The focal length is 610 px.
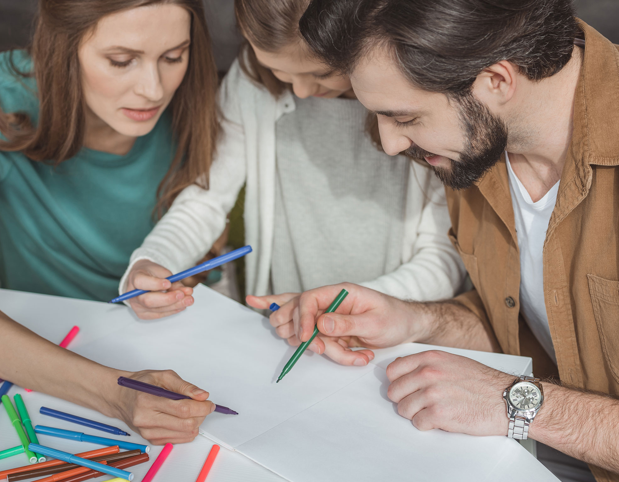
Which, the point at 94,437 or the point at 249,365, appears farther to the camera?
the point at 249,365

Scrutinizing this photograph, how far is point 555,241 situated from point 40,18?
1.20m

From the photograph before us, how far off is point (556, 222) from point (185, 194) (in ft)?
3.10

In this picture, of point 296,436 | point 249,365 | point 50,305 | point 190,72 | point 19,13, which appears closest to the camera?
point 296,436

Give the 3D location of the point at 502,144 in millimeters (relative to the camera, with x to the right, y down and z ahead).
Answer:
(332, -166, 1054)

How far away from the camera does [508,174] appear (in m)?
1.20

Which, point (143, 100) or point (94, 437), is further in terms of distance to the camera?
point (143, 100)

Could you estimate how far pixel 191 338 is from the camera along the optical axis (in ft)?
3.67

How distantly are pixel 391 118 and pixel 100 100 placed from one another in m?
0.74

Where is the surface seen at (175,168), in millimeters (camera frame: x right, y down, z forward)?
(-371, -199, 1678)

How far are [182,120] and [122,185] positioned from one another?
0.81 ft

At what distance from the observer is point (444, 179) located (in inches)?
45.6

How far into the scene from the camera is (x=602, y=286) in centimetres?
103

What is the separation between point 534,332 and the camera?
133cm

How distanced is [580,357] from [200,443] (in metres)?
0.71

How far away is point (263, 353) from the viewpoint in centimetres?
108

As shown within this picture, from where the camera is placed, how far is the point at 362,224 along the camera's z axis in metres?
1.67

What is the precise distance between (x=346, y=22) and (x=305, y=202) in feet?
2.54

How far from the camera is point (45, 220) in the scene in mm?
1617

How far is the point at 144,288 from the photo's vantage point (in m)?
1.21

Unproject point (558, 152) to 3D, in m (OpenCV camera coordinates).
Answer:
(0.44, -0.16, 1.09)

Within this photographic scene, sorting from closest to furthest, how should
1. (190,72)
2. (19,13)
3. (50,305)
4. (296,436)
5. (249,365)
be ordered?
1. (296,436)
2. (249,365)
3. (50,305)
4. (190,72)
5. (19,13)
